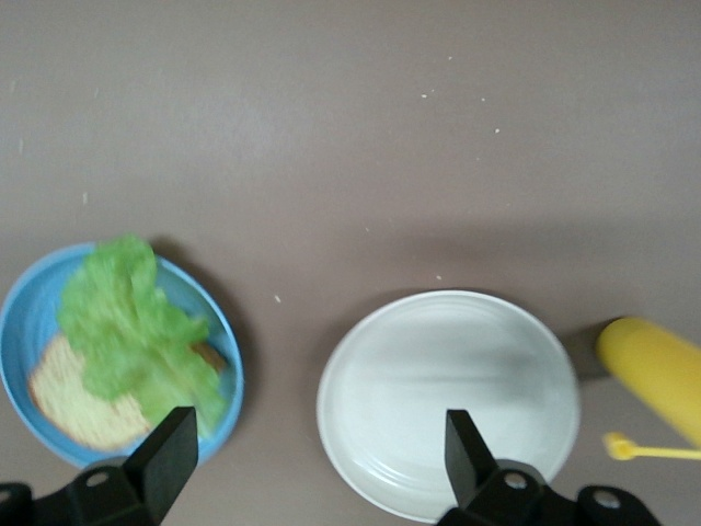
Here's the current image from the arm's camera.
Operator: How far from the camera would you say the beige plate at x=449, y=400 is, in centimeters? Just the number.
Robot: 34.0
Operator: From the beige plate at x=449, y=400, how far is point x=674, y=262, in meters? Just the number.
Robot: 0.199
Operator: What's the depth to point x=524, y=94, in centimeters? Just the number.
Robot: 29.8
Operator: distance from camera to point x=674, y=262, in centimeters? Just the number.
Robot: 31.6
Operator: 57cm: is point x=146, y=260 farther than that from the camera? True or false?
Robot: false
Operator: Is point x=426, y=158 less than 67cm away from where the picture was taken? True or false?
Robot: true
